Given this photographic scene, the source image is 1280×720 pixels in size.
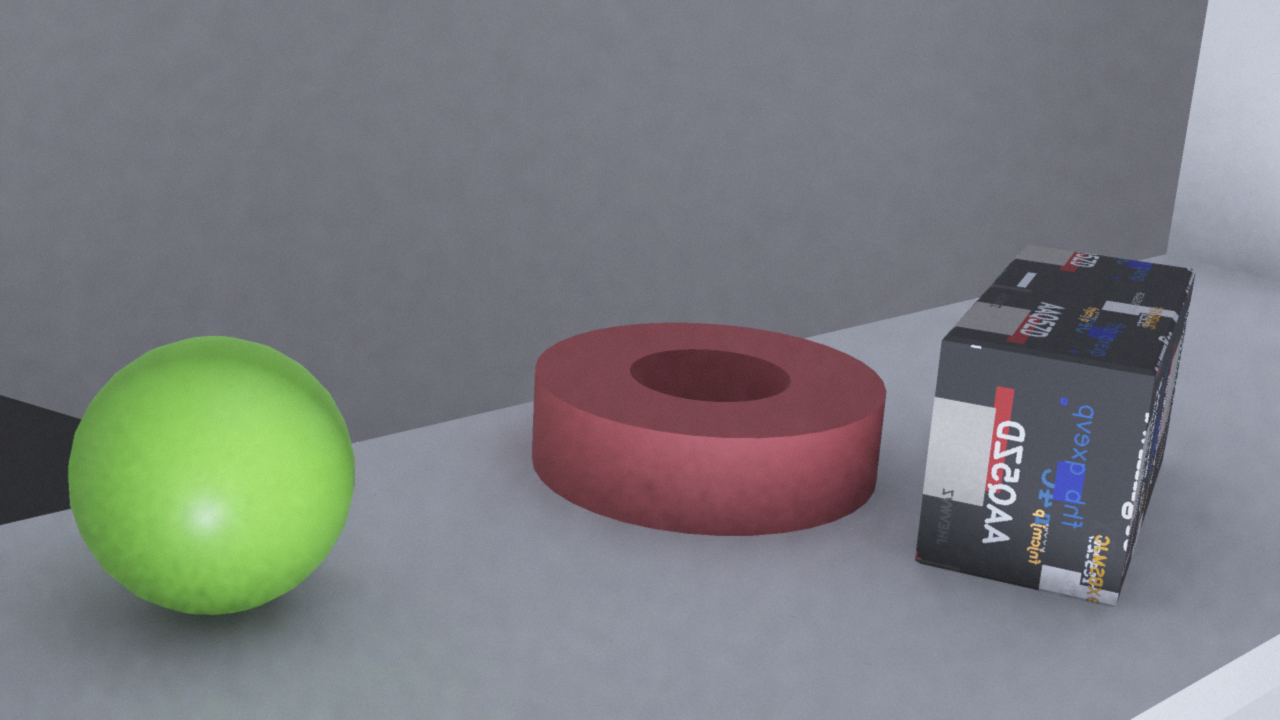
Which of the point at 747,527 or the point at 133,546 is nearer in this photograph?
the point at 133,546

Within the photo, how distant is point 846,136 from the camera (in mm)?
2781

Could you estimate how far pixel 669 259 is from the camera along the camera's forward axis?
3.020 m

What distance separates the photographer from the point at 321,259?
344.8 cm

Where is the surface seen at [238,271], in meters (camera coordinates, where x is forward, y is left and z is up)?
(3.578, 0.922, 0.203)

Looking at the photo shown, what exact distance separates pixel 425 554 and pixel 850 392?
0.294ft

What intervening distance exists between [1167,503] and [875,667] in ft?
0.324

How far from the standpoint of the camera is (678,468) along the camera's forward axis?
10.97 inches

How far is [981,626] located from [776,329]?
270.1 cm

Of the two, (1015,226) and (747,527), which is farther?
(1015,226)

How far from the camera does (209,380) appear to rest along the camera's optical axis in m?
0.227

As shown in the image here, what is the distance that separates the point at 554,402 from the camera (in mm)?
292

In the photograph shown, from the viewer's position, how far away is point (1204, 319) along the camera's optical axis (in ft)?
1.438

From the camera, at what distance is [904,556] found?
0.913ft

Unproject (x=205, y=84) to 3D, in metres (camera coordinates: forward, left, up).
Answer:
(3.484, 0.971, 0.616)

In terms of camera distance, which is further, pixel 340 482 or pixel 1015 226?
pixel 1015 226

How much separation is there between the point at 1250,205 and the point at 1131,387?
0.873ft
